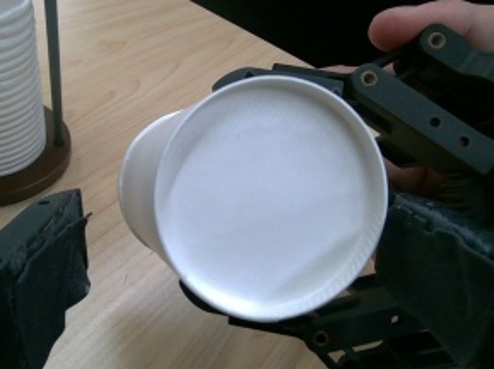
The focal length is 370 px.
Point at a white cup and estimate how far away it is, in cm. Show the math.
Location: (253, 175)
Endpoints: (183, 111), (351, 279)
Span in the image = sqrt((351 - 183)**2 + (279 - 111)**2) = 238 px
True span ~ 5.0 cm
Distance = focal length * true span / span in the image = 370 * 5.0 / 238 = 7.8 cm
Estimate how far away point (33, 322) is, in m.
0.082
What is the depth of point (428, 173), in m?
0.151
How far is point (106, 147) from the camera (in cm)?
29.4
